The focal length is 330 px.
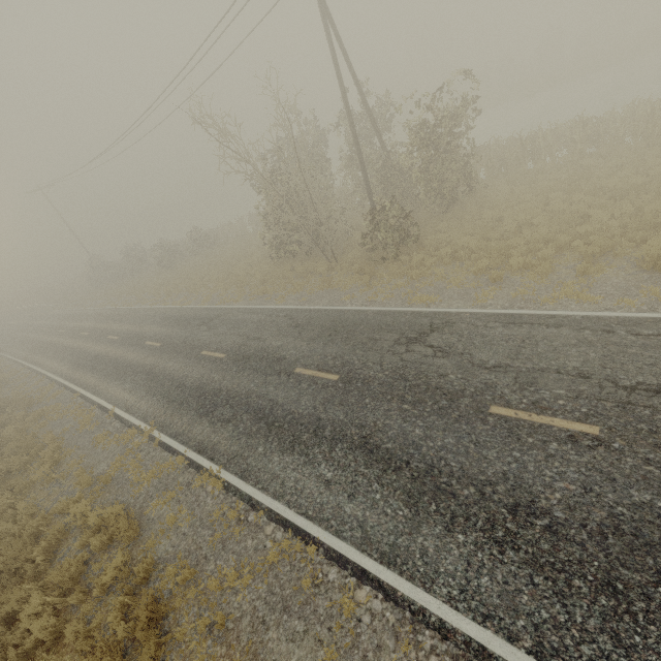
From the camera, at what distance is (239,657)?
5293mm

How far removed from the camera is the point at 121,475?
1010 cm

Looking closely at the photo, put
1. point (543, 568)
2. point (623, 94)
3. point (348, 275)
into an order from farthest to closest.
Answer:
1. point (623, 94)
2. point (348, 275)
3. point (543, 568)

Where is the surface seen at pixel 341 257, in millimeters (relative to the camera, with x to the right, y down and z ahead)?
(571, -3831, 17391)

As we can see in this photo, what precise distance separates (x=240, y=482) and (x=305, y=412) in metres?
2.29

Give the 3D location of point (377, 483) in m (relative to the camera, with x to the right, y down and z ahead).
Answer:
(0.93, 3.03, 6.53)

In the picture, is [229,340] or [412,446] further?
[229,340]

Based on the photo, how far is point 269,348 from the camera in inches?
490

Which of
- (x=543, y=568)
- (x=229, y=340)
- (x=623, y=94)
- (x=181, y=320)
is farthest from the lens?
(x=623, y=94)

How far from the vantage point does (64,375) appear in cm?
1911

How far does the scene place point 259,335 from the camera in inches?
538

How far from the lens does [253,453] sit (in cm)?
847

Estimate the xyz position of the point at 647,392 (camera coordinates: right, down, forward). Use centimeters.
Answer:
(571, 113, 596)

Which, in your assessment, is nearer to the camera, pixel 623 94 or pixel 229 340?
pixel 229 340

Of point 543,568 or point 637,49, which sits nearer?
point 543,568

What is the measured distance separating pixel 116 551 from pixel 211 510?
8.27ft

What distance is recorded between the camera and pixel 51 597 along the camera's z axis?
7148 mm

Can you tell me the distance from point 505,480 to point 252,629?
495 centimetres

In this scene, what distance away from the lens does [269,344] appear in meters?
12.7

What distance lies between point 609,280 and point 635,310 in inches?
60.6

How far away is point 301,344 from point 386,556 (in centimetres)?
739
